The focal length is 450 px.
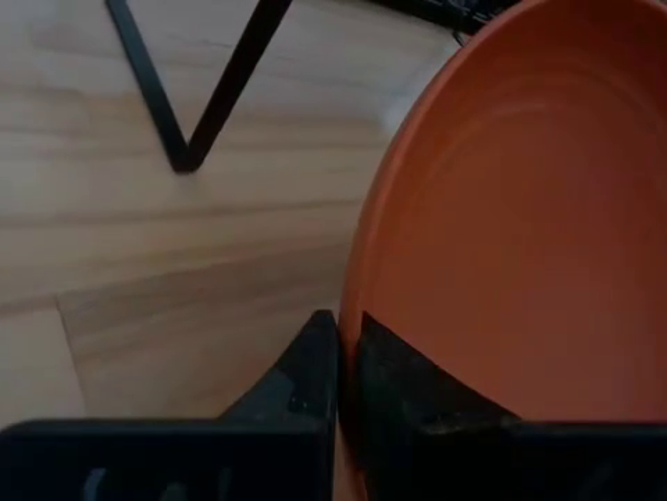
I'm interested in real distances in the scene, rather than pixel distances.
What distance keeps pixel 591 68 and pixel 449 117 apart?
0.060 metres

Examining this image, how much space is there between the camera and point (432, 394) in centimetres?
6.6

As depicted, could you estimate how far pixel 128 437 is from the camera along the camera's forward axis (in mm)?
33

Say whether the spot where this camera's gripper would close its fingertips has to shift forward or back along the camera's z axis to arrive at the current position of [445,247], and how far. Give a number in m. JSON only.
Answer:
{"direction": "forward", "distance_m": 0.024}

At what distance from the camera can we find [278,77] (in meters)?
0.274

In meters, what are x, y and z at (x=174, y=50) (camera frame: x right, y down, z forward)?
(-0.084, -0.105, 0.232)

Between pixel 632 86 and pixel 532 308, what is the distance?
3.29 inches

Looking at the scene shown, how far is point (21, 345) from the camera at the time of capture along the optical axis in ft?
0.408

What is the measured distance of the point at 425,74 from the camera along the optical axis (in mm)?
412

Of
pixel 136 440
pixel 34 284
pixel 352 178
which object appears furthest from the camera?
pixel 352 178

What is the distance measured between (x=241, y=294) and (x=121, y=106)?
10.0 cm

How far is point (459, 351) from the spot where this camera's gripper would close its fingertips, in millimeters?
45

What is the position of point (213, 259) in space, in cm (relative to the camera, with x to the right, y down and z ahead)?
(-4.8, 0.4, 17.8)

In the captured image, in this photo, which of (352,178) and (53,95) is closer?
(53,95)

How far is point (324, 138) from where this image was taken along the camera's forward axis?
26.7cm

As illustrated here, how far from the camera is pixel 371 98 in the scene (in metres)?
0.327

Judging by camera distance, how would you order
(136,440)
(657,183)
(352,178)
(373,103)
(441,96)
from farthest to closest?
(373,103), (352,178), (657,183), (441,96), (136,440)

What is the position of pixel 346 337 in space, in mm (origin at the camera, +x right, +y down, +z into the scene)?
(2, 17, 89)

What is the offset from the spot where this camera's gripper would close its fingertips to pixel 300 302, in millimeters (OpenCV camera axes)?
(-17, 2, 82)

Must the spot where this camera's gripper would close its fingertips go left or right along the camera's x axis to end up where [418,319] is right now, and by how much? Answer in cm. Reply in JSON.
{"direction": "right", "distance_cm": 2.1}

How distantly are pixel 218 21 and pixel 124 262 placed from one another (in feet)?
0.600

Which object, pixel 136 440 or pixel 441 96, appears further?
pixel 441 96

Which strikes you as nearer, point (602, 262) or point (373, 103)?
point (602, 262)

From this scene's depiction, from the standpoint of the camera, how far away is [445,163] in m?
0.132

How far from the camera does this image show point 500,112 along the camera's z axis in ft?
0.460

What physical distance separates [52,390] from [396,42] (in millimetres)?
396
